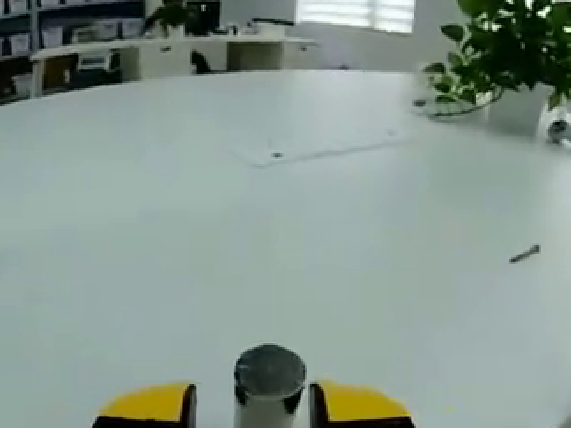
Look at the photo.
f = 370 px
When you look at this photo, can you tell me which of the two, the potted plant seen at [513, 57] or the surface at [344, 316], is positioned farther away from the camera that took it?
The potted plant seen at [513, 57]
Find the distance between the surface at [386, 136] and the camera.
53.1 cm
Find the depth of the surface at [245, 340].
18.3 cm
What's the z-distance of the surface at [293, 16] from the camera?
390.3 cm
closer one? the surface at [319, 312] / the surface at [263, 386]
The surface at [263, 386]
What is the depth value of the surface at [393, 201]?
34.0 cm
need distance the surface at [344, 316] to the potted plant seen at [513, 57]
74.4 cm
